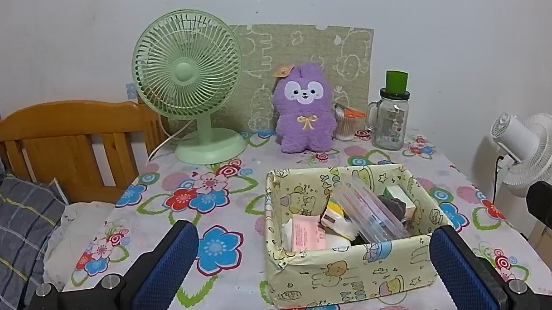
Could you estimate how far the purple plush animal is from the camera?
about 63.5 cm
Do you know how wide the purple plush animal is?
about 12.7 cm
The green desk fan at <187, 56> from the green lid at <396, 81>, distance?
about 44.5 cm
